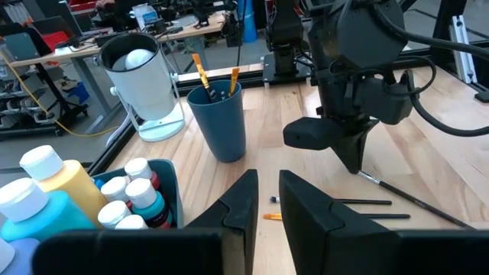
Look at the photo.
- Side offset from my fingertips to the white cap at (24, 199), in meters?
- 0.181 m to the left.
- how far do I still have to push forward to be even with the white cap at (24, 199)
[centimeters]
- 6.4 cm.
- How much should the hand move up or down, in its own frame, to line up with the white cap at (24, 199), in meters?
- 0.052 m down.
